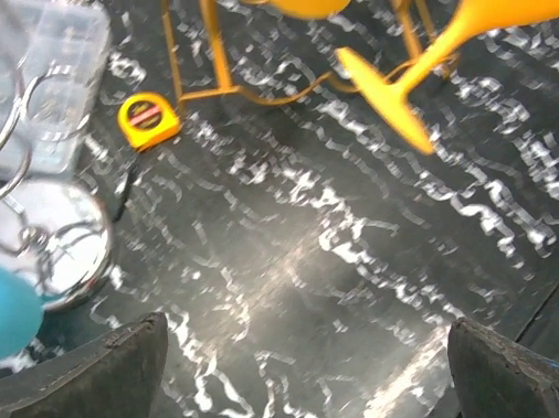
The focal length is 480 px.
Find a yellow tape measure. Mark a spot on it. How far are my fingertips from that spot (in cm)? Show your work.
Where the fingertips would meet: pixel (305, 326), depth ≈ 14.9 cm
Yellow tape measure: pixel (147, 118), depth ≈ 53.2 cm
Ahead = object depth - fingertip depth = 53.2 - 14.9 = 38.3 cm
Right of the fingertips ≈ -18.2 cm
Down from the fingertips ≈ -18.6 cm
Total distance = √(ahead² + right² + down²) = √(38.3² + (-18.2)² + (-18.6)²) = 46.3 cm
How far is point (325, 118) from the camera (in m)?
0.582
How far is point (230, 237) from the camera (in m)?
0.528
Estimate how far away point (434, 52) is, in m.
0.245
